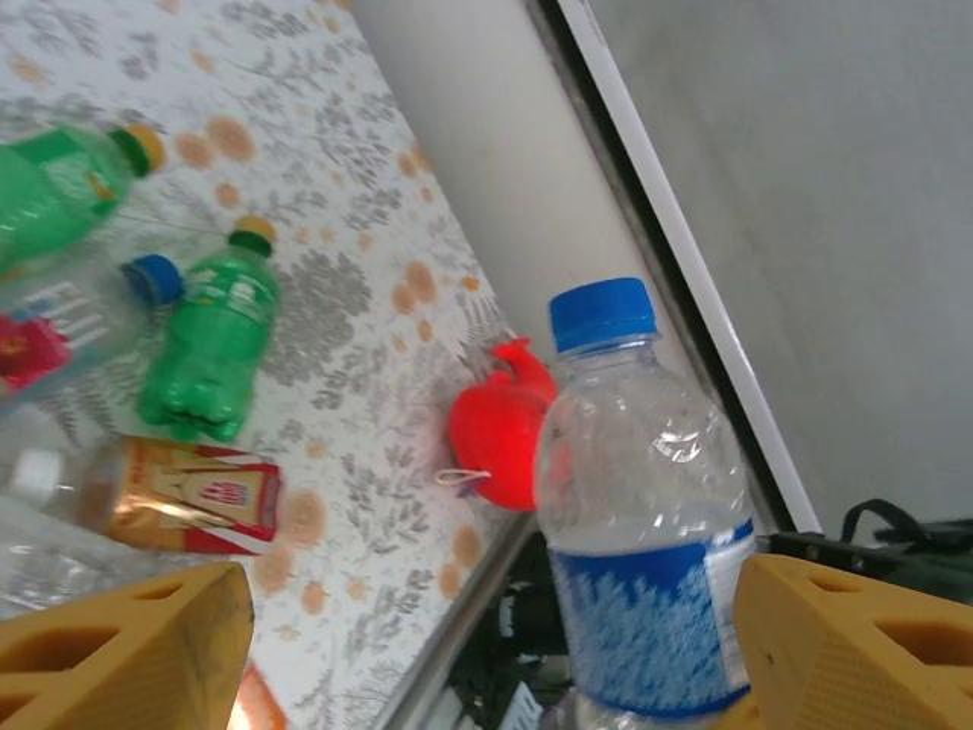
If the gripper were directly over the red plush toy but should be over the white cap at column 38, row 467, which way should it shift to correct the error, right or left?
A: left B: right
A
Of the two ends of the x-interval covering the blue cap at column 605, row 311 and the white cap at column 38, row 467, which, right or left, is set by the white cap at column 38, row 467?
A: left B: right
A
